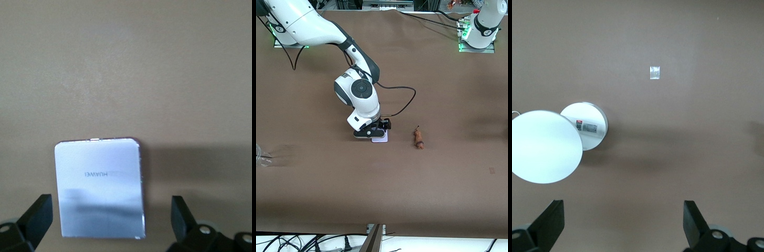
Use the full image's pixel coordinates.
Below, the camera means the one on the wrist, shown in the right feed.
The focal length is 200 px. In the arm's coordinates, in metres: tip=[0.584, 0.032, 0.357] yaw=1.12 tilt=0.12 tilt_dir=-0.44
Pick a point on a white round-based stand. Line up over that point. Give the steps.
White round-based stand: at (541, 145)
Going straight down, the gripper lands at: (632, 123)
Offset right in the picture: about -0.133 m
Offset up in the picture: about 0.009 m (measured in the arm's xy plane; from this camera angle, the point appears below the landing spot)
Picture right, in the arm's axes = (cos(yaw), sin(yaw)) = (cos(1.12), sin(1.12)) = (0.436, 0.900)
Picture up, in the arm's axes = (-sin(yaw), cos(yaw)) = (-0.900, 0.436)
Move = offset right * picture right + offset up * picture up = -0.133 * (0.436, 0.900) + 0.009 * (-0.900, 0.436) = (-0.066, -0.116) m
Goal = tip + move = (0.584, 0.032) + (-0.066, -0.116) = (0.518, -0.084) m
Length of the move = sqrt((-0.066)^2 + (-0.116)^2) = 0.133 m
Lined up before the move (within 0.02 m)? 0.133 >= 0.02, so no
